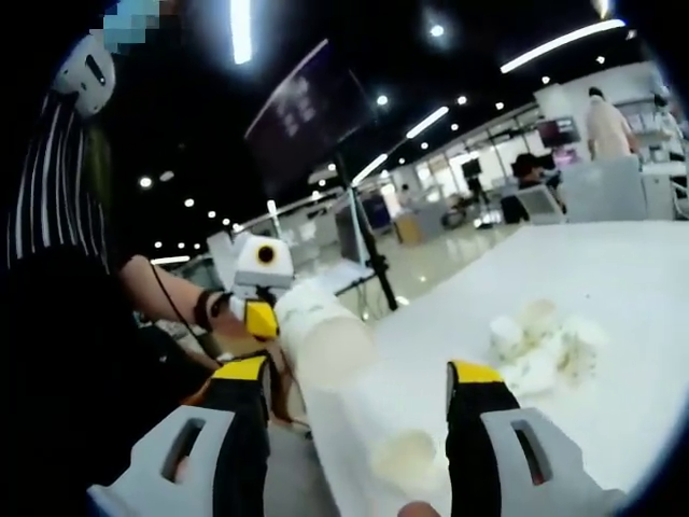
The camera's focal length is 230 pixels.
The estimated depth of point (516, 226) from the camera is three hundred fifty-eight centimetres.
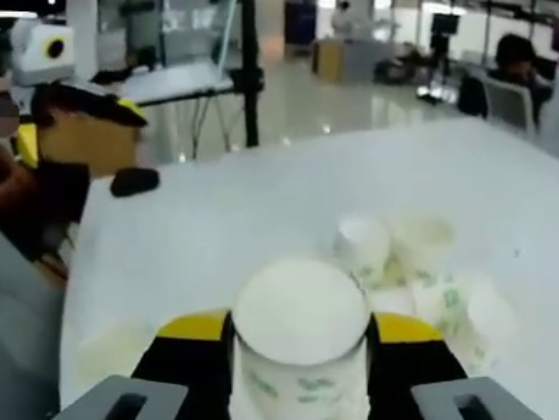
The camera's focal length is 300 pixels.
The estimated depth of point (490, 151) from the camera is sixty-seven centimetres.
